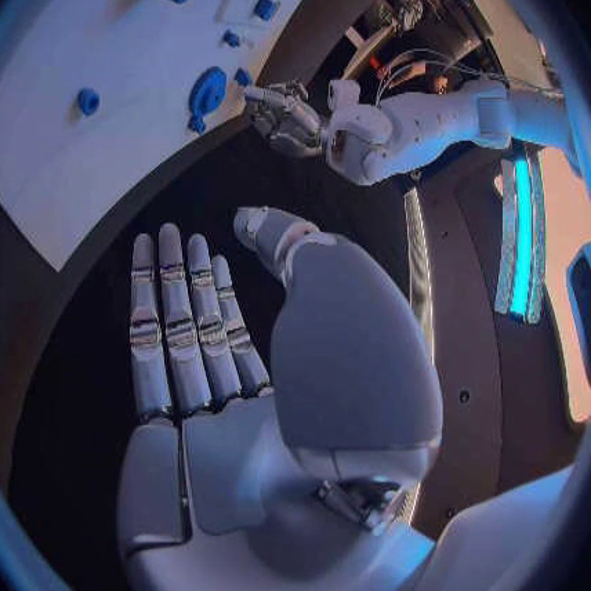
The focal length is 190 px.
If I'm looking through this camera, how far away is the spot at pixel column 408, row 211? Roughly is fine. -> 254cm.
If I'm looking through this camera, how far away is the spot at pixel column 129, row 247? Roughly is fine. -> 20cm.
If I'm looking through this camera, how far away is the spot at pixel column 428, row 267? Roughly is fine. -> 192cm.
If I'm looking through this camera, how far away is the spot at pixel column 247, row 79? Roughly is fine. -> 21cm.
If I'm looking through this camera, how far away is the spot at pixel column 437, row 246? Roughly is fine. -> 188cm.
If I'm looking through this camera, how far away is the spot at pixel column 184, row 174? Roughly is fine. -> 27cm.
